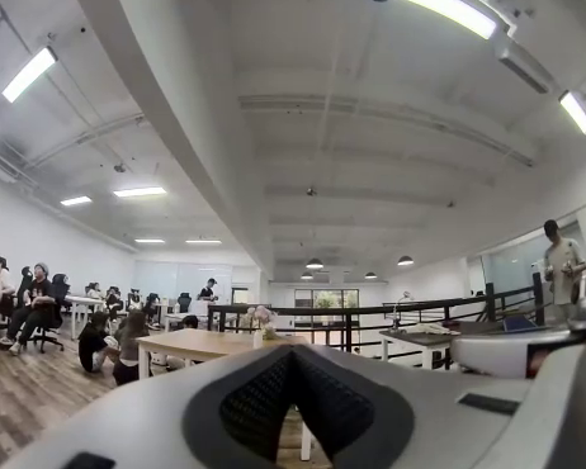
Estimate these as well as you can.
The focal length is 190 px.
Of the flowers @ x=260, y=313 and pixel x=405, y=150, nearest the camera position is the flowers @ x=260, y=313.
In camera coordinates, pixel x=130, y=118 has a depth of 197cm.
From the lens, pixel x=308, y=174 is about 383cm away.
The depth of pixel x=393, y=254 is 760cm.
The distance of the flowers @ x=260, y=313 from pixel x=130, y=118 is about 311cm.
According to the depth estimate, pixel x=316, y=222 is 577cm from the camera.
